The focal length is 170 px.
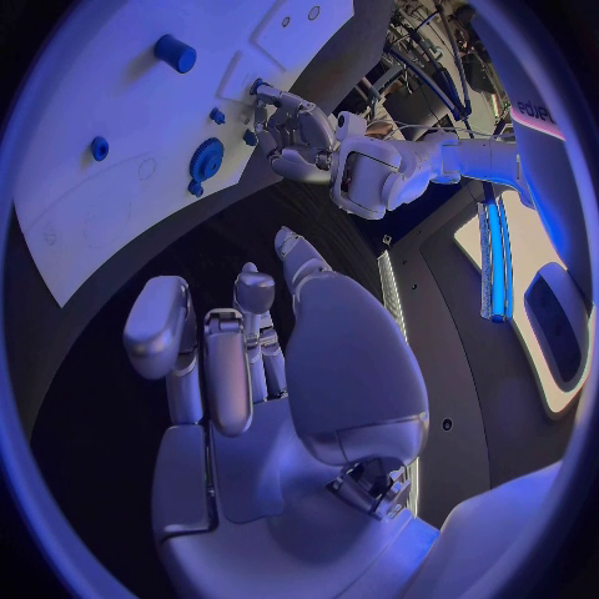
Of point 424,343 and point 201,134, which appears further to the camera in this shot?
point 424,343

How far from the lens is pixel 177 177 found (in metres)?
0.178

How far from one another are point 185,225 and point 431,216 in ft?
11.578

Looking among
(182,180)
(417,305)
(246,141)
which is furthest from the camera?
(417,305)

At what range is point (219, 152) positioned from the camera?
0.654 ft

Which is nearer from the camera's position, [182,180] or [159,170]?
[159,170]

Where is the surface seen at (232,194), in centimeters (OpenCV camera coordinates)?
(-16.5, -22.5, 39.8)

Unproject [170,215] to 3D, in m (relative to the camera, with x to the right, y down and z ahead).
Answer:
(-0.210, -0.114, 0.224)

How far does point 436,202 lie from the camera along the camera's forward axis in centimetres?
222.9

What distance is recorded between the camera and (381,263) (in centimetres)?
289.0

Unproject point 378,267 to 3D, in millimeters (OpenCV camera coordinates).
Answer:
(1584, -483, 2933)

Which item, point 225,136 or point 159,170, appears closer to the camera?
point 159,170

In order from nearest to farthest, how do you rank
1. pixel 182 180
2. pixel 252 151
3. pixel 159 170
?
pixel 159 170, pixel 182 180, pixel 252 151

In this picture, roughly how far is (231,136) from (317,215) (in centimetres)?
176.4

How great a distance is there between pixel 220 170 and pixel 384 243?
334.3 centimetres

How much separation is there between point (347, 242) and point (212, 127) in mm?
2251

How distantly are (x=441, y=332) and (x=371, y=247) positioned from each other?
6.808 ft

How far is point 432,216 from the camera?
2267 mm

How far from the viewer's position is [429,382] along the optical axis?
44.80 inches

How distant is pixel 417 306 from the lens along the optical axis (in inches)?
66.42

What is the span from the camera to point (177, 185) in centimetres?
18.8

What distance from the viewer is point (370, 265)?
2.616 metres

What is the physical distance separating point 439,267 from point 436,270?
0.188 ft
